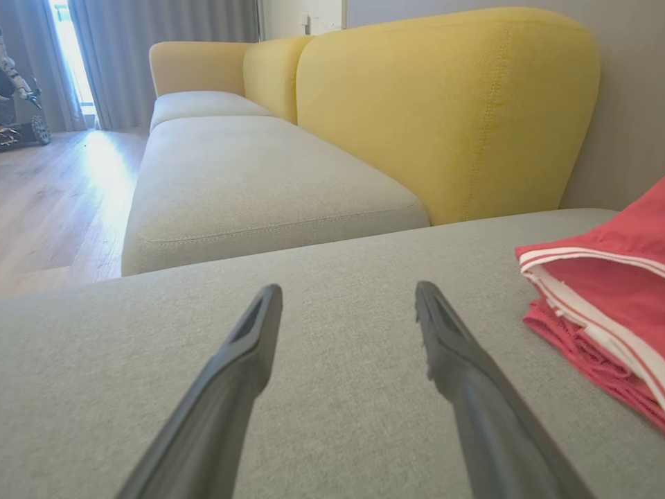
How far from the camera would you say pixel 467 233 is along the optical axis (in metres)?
0.451

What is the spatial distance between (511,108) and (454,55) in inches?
5.96

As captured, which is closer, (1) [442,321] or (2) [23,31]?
(1) [442,321]

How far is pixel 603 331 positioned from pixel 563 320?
28 mm

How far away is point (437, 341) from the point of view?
82 millimetres

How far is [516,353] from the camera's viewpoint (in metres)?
0.246

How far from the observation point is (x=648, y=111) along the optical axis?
22.75 inches

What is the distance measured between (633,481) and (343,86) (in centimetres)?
109.9

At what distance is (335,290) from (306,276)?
4.1 cm

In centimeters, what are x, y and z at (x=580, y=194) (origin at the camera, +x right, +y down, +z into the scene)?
(54.5, -12.2, 71.8)

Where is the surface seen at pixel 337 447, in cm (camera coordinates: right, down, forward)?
(0.2, 11.2, 18.7)

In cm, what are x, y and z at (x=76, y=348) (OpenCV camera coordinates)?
(-19.7, 7.6, 26.0)

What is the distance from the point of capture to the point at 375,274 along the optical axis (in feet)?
1.131

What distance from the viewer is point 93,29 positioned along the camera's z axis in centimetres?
280.6

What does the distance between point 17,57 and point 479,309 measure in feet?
12.565

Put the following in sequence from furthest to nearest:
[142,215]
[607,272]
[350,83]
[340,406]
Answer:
[350,83] → [142,215] → [607,272] → [340,406]

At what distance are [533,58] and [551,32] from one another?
0.060 meters

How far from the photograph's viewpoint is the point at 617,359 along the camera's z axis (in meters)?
0.217

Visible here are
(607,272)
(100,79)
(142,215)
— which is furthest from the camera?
(100,79)

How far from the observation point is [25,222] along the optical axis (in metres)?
1.363

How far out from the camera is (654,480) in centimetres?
16.9

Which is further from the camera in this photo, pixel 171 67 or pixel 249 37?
pixel 249 37

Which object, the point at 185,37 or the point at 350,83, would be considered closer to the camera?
the point at 350,83
